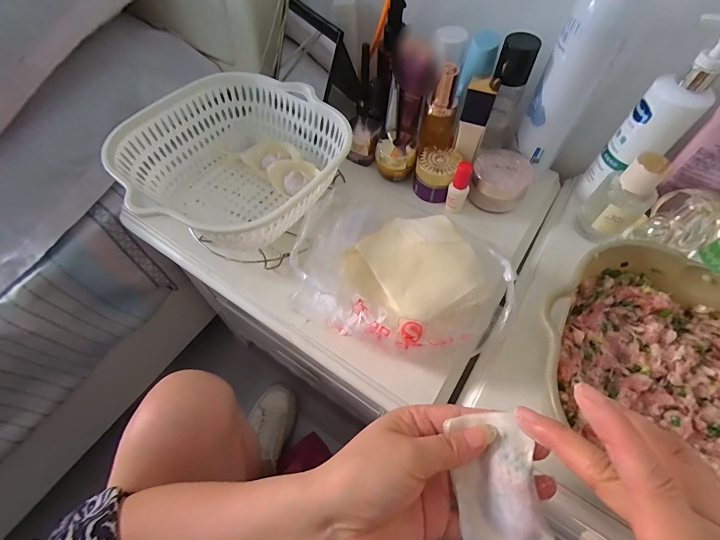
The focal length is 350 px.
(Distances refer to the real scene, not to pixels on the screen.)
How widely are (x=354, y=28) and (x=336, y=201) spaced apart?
1.005 feet

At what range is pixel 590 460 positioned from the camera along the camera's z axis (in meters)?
0.174

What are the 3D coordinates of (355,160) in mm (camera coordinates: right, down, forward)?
(-5, -149, 484)

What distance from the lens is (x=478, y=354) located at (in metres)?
0.366

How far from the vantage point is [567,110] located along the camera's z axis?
15.03 inches

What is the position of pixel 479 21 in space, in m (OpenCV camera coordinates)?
(0.144, -0.297, 0.424)

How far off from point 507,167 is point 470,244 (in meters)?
0.138

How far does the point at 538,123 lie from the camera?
40.0 cm

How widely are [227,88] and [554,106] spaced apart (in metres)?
0.376

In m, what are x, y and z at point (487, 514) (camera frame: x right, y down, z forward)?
(0.077, 0.146, 0.212)

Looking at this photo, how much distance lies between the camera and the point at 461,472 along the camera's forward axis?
226 millimetres

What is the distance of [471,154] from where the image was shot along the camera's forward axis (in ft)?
1.427

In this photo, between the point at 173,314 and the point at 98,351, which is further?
the point at 173,314

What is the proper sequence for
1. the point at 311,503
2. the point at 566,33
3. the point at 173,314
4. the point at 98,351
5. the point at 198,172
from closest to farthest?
the point at 311,503 < the point at 566,33 < the point at 198,172 < the point at 98,351 < the point at 173,314

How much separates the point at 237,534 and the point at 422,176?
0.376 metres

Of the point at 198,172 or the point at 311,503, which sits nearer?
the point at 311,503

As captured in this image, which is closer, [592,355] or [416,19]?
[592,355]

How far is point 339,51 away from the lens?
0.425 m

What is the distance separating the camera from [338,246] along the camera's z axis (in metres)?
0.353

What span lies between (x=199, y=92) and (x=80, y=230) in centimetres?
24.9

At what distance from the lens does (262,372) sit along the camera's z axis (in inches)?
34.66

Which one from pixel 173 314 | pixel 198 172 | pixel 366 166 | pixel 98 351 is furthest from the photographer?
pixel 173 314

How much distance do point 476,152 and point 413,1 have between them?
0.688 feet
